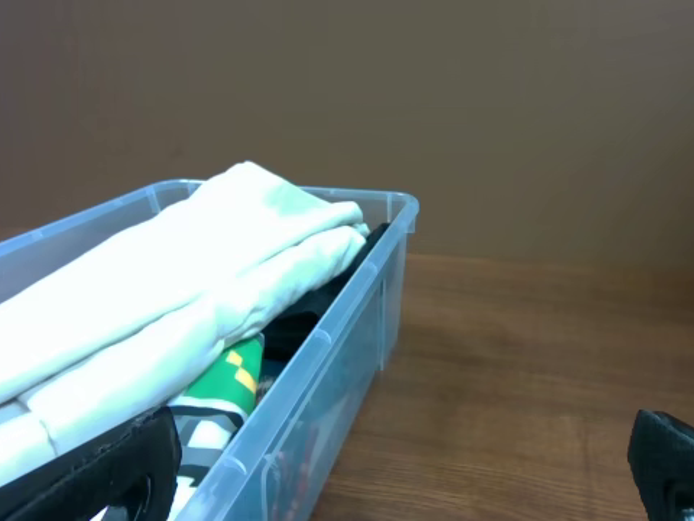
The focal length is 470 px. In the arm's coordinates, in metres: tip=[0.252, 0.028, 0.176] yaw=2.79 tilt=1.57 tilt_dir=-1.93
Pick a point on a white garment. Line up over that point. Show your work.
White garment: pixel (175, 290)
Where the gripper would land: below the picture
Offset right in the picture ≈ -0.143 m
Offset up in the picture ≈ 0.172 m
Picture right, in the arm's axes = (cos(yaw), sin(yaw)) = (cos(2.79), sin(2.79)) = (-0.939, 0.344)
Picture up, in the arm's axes = (-sin(yaw), cos(yaw)) = (-0.344, -0.939)
Move = offset right × picture right + offset up × picture up = -0.143 × (-0.939, 0.344) + 0.172 × (-0.344, -0.939) = (0.075, -0.211) m
New position = tip + move = (0.252, 0.028) + (0.075, -0.211) = (0.327, -0.183) m
Distance to move = √(0.075² + (-0.211)²) = 0.224 m
Lined up before the move (within 0.02 m)? 0.224 ≥ 0.02, so no
